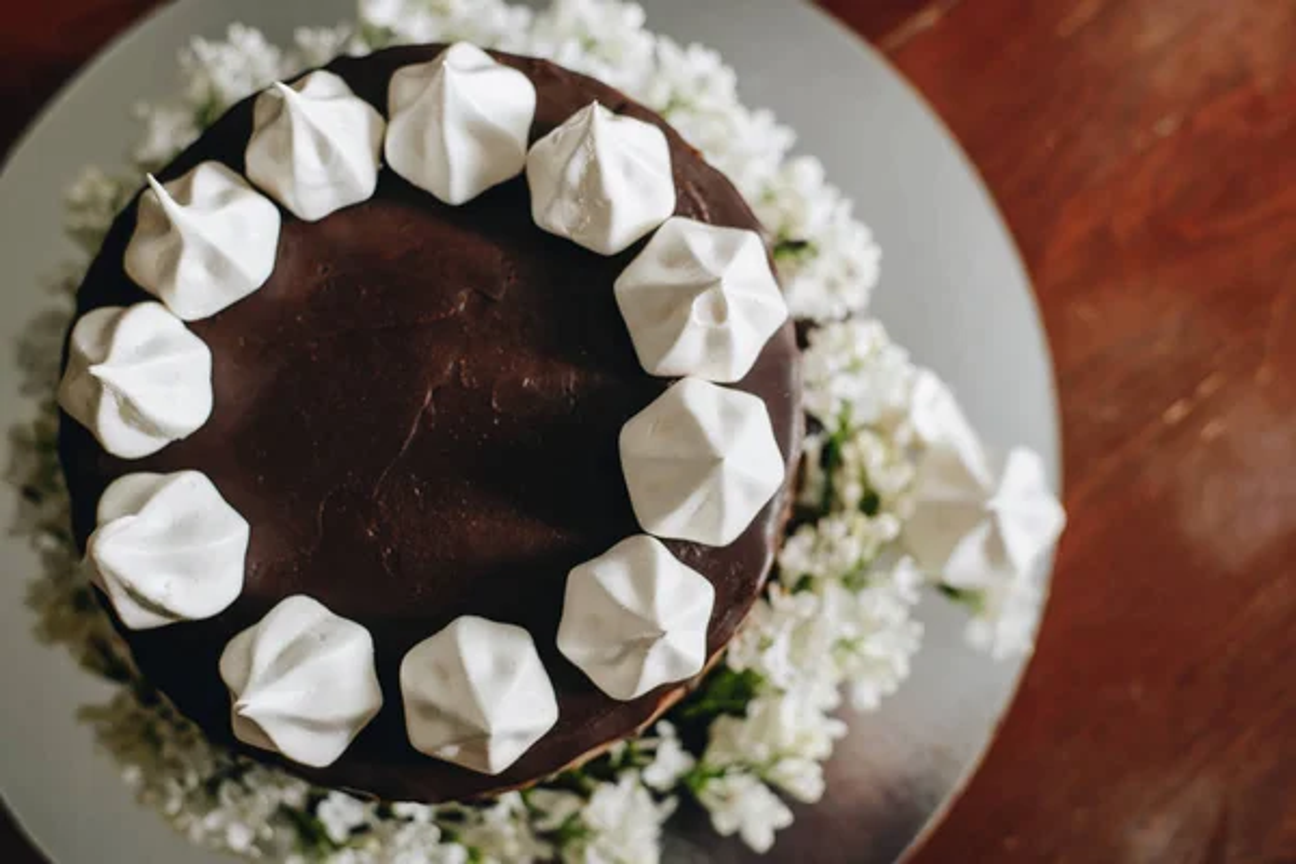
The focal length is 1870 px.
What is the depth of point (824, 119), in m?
0.594
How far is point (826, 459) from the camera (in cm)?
53.4
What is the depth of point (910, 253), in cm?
59.2
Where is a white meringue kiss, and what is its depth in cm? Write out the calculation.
Position in the image: (301, 681)
Edges: (281, 601), (322, 765)
Apparent span = sqrt((322 - 281)^2 + (765 - 601)^2) = 169 px
True span: about 4.1 cm
Depth = focal length * true span / apparent span = 1870 * 4.1 / 169 = 45.4 cm
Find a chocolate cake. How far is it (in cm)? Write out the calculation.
Position in the image: (424, 435)
Edges: (359, 791), (495, 59)
Apparent span = sqrt((495 - 359)^2 + (791 - 59)^2) = 745 px
True span: about 18.9 cm
Depth = focal length * true span / apparent span = 1870 * 18.9 / 745 = 47.4 cm
